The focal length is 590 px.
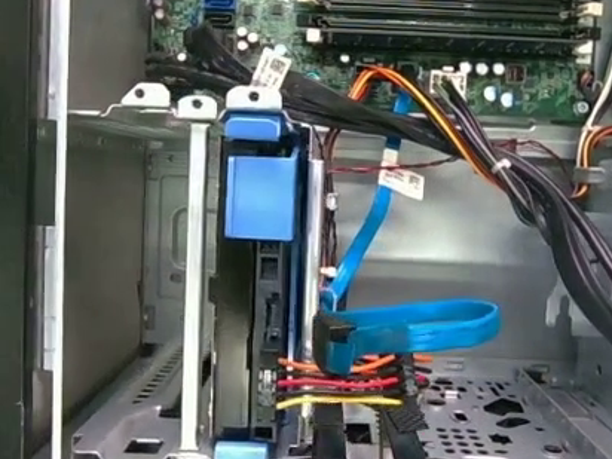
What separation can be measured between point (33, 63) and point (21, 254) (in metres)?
0.056

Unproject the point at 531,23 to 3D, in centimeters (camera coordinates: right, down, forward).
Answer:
(12.2, -11.2, 31.1)

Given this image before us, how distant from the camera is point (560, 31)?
308mm

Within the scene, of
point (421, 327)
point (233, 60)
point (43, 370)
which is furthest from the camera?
point (233, 60)

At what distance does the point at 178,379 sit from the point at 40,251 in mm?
112

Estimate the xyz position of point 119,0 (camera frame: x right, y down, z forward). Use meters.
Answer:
(-0.086, -0.106, 0.269)

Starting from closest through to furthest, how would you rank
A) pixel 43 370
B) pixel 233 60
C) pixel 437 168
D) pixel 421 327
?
pixel 43 370 < pixel 421 327 < pixel 233 60 < pixel 437 168

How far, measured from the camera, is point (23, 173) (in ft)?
0.569

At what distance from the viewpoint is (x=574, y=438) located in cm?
25.4

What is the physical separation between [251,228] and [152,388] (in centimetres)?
11.0

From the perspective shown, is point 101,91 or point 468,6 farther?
point 468,6

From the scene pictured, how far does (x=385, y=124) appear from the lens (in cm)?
26.8

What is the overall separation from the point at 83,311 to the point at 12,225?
80mm

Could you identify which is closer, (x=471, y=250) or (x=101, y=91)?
(x=101, y=91)

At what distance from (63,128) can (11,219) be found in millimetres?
31

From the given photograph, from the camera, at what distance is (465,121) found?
27.2 cm

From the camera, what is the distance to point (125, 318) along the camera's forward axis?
11.85 inches

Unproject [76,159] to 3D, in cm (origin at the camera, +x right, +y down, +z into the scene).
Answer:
(-9.2, -2.8, 23.8)

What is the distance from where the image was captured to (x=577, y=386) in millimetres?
329

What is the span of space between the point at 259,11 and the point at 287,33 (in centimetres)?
2.0

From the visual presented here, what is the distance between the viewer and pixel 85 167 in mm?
250

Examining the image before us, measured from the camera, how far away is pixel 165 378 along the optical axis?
27.5 centimetres

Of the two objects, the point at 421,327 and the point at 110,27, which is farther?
the point at 110,27
